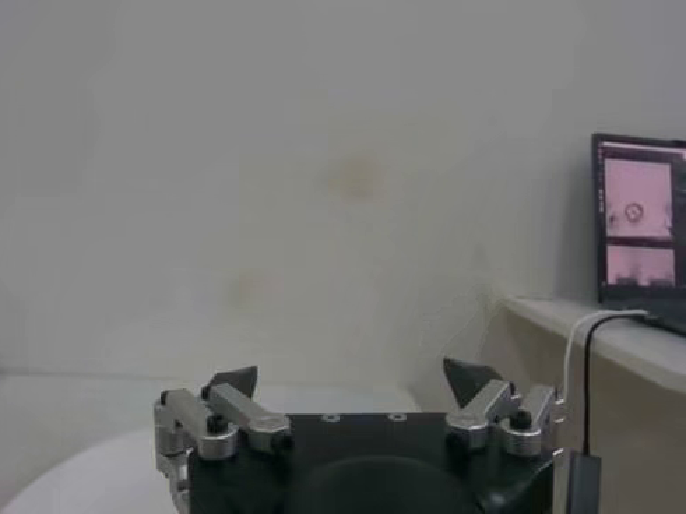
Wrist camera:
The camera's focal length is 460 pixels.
1. Depth check: which is nearer the camera, the point at column 192, row 377 or the point at column 17, row 481? Reply in plain English.
Of the point at column 192, row 377 and the point at column 17, row 481, the shallower in depth is the point at column 17, row 481.
2. Depth check: which is nearer the camera, the point at column 3, row 423 or the point at column 463, row 80? Reply in plain English.
Of the point at column 3, row 423 and the point at column 463, row 80, the shallower in depth is the point at column 3, row 423.
3. The point at column 0, row 359 is less than 30 cm from camera, true? Yes or no?
No
4. Camera-to-point at column 344, row 85 range (cm)? Reply in plain English.
The range from the camera to the point at column 344, row 85 is 67.1 cm.
5. Depth to the point at column 63, row 150, please. Answer in cm. Reply in plain English.
The distance from the camera to the point at column 63, row 150 is 64.3 cm.
6. What is the true 3D distance from the point at column 63, row 150 to the point at column 17, row 481 (cm)? Reply in plain English.
The distance of the point at column 63, row 150 from the point at column 17, row 481 is about 43.7 cm.
